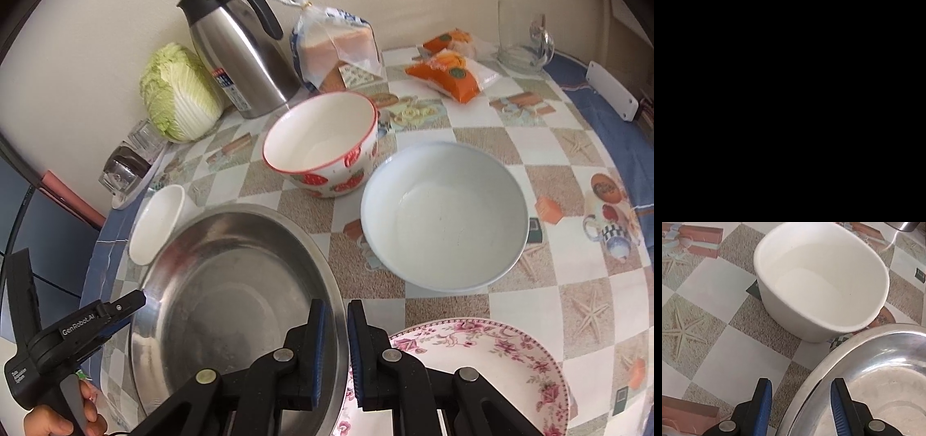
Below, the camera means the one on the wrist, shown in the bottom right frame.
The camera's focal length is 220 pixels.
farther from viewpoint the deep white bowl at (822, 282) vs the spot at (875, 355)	The deep white bowl at (822, 282).
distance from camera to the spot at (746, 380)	17.9 centimetres.
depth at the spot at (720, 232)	23.8 centimetres.
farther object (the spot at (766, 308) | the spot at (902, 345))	The spot at (766, 308).
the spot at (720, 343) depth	18.7 centimetres.
